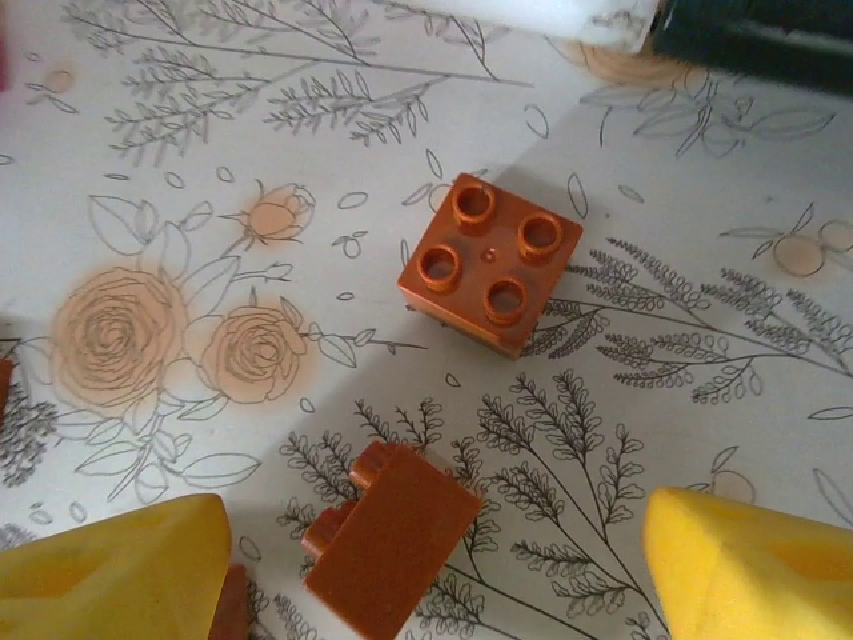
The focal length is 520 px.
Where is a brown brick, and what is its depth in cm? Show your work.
Position in the image: (389, 540)
Edge pixels: (331, 611), (434, 465)
Size in pixels = √((434 − 331)² + (611 − 465)²) = 179 px
Actual size ≈ 3.1 cm
Depth = focal length × actual size ÷ size in pixels = 520 × 3.1 ÷ 179 = 9.0 cm
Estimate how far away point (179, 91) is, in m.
0.159
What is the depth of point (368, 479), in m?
0.099
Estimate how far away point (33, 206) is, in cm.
15.5
